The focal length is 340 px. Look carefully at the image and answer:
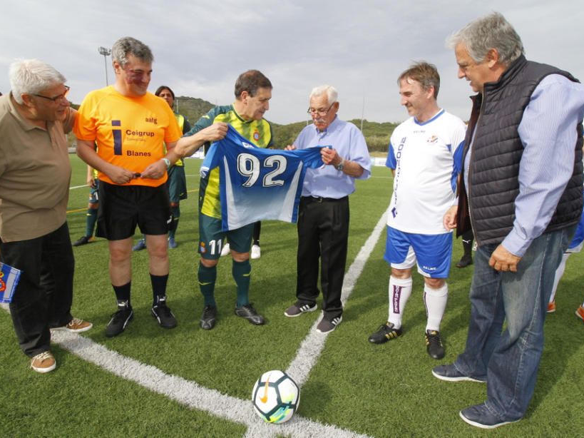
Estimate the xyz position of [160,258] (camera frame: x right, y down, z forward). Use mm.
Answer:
(-1278, 386, 3384)

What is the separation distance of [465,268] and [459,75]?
160 inches

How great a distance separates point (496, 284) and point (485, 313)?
0.89 feet

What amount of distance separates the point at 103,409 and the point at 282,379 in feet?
3.97

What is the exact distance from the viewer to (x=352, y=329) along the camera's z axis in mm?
3469

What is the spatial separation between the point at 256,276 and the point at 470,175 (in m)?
3.36

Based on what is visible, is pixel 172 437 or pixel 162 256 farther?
pixel 162 256

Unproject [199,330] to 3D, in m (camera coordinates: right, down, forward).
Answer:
(-0.90, 1.09, 3.37)

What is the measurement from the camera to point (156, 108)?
3100 millimetres

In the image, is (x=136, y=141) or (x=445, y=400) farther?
(x=136, y=141)

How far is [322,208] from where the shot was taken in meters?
3.33

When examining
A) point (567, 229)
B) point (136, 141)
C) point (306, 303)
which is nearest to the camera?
point (567, 229)

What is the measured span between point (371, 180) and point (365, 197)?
703 cm

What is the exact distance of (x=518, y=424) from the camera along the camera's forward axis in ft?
7.56

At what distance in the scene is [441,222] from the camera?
9.25 ft

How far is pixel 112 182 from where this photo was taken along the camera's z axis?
3030 millimetres

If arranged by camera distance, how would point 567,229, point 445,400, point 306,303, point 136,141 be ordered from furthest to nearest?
point 306,303 > point 136,141 > point 445,400 > point 567,229

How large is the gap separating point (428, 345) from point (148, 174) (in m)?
2.90

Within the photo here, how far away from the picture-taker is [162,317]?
11.3ft

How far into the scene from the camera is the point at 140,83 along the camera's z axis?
9.47 feet

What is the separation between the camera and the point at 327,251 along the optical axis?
3.41 meters

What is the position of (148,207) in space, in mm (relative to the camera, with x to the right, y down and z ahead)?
(-1309, -108, 3174)

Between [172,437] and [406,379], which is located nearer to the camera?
[172,437]
